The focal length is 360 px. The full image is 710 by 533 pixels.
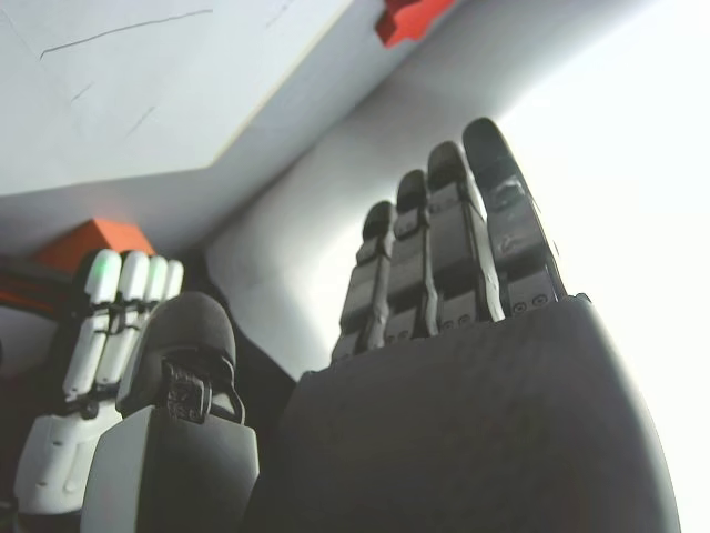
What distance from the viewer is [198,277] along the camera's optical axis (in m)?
0.48

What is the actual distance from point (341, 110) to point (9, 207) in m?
0.26

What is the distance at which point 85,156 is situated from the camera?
0.603 ft

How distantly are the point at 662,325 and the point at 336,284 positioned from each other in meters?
0.34

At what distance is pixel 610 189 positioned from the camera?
337mm

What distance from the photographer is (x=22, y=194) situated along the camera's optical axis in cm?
18.0

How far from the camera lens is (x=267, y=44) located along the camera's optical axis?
0.20 m

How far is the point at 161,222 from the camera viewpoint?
0.32 metres

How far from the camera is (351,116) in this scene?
0.37m

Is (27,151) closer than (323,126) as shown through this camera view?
Yes

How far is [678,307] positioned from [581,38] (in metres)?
0.26

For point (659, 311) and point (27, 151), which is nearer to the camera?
point (27, 151)

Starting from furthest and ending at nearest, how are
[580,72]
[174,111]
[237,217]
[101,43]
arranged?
[237,217] > [580,72] > [174,111] > [101,43]

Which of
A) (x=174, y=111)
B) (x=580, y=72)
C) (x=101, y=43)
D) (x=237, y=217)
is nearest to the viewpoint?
(x=101, y=43)

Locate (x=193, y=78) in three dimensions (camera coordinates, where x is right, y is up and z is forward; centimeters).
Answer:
(-9.4, 10.4, 18.4)

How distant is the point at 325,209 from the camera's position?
40.5 centimetres

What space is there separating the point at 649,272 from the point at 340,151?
12.92 inches

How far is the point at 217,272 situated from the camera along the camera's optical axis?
47.3cm

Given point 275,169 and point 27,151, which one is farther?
point 275,169

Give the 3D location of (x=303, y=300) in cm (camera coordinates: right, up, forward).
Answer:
(-9.5, -2.1, 45.3)

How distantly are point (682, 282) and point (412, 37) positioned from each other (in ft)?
1.07

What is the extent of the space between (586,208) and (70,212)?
1.336ft

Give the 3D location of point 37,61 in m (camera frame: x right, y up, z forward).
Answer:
(-0.121, 0.078, 0.124)
